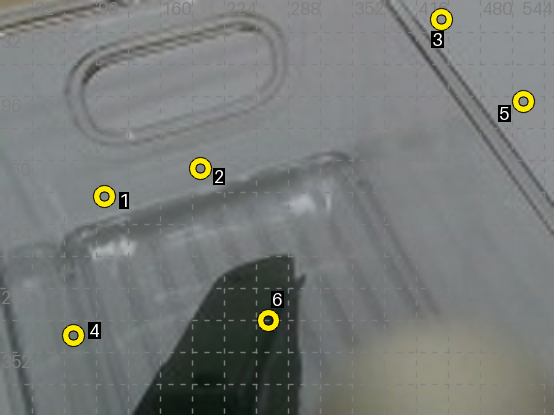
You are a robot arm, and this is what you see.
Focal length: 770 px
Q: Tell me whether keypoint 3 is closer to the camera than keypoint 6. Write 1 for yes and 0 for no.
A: 0
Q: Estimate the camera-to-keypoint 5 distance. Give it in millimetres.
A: 260 mm
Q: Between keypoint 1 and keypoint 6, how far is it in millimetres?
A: 154 mm
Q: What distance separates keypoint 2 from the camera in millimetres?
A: 242 mm
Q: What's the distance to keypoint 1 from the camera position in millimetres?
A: 233 mm
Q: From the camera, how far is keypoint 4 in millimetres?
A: 216 mm
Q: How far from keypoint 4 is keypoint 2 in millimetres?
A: 63 mm
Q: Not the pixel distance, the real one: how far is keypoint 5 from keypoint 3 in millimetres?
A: 49 mm
